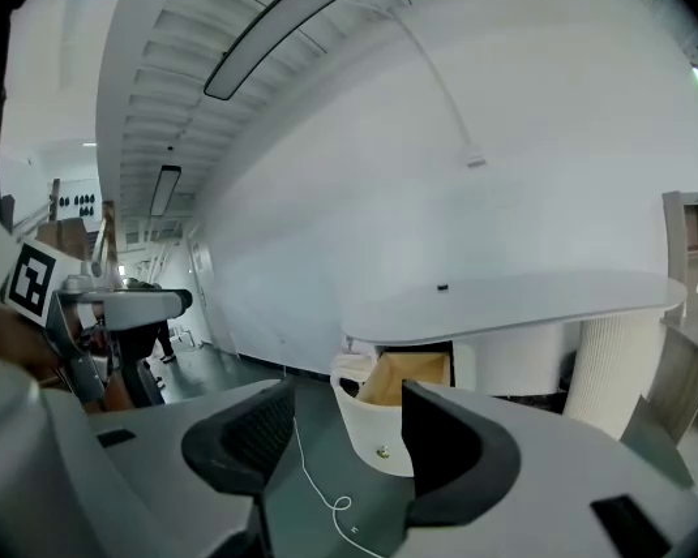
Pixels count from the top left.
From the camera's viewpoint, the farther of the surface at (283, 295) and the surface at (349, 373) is the surface at (283, 295).
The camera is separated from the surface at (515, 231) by 0.73 metres.
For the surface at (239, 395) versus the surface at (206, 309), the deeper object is the surface at (206, 309).
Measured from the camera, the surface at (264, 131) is 1.48 metres away.
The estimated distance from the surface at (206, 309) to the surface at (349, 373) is 3.15 metres.
